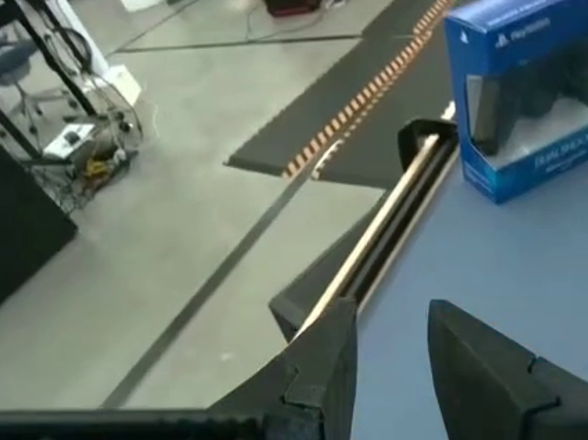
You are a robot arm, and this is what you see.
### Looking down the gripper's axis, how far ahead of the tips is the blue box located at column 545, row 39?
35.2 centimeters

